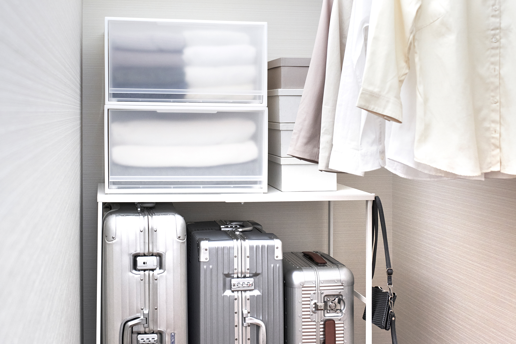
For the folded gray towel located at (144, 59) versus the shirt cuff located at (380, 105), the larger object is the folded gray towel.
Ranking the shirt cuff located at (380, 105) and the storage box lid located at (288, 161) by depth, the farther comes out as the storage box lid.
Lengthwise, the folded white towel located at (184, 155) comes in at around 0.42 m.
